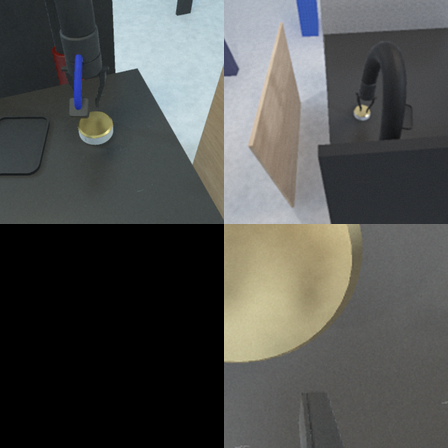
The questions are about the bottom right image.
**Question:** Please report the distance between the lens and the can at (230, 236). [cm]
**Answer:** Depth: 11.4 centimeters.

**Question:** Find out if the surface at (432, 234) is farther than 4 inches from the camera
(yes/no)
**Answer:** Yes

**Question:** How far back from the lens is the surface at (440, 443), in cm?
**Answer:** Depth: 24.4 centimeters.

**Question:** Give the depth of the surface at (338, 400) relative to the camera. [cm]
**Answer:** Around 21.3 centimeters.

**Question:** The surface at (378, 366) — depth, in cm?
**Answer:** Approximately 20.2 centimeters.

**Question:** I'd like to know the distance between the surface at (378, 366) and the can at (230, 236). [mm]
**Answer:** Straight line: 111 millimeters.

